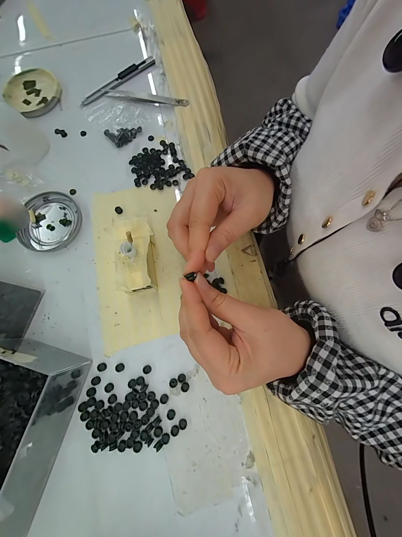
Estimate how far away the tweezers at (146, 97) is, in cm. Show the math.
Edges: (105, 93), (189, 104)
True size across the view ≈ 12.1 cm
Apparent size = √((189 - 105)² + (104 - 93)²) = 85 px
Focal length ≈ 220 px
Depth = focal length × true size / apparent size = 220 × 12.1 / 85 = 31.3 cm
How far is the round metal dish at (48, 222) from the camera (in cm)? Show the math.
Edges: (18, 232), (78, 232)
True size across the view ≈ 7.7 cm
Apparent size = 78 - 18 = 60 px
Depth = focal length × true size / apparent size = 220 × 7.7 / 60 = 28.2 cm
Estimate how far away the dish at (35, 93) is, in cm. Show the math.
Edges: (2, 93), (61, 93)
True size across the view ≈ 8.8 cm
Apparent size = 61 - 2 = 59 px
Depth = focal length × true size / apparent size = 220 × 8.8 / 59 = 32.8 cm
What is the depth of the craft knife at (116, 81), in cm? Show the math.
Edges: (81, 103), (153, 58)
True size across the view ≈ 12.7 cm
Apparent size = √((153 - 81)² + (103 - 58)²) = 85 px
Depth = focal length × true size / apparent size = 220 × 12.7 / 85 = 32.9 cm
